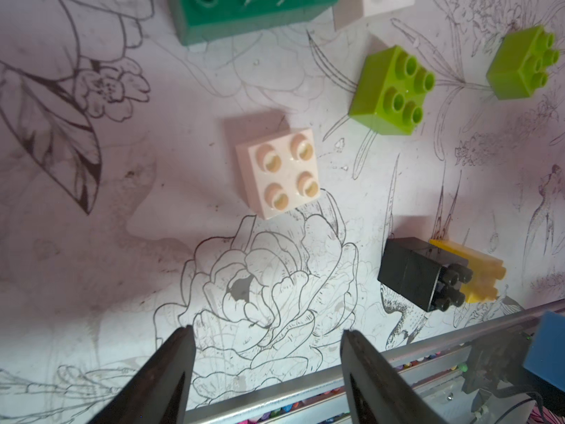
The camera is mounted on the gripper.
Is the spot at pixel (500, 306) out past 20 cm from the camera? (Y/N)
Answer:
Y
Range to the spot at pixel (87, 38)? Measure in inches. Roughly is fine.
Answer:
3 in
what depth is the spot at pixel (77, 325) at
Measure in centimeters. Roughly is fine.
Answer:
10 cm
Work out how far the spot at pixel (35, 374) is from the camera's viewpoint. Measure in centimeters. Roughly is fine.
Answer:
10 cm
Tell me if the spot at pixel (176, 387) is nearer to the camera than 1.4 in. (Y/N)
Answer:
N
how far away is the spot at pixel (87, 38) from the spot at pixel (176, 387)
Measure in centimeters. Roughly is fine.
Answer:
11 cm
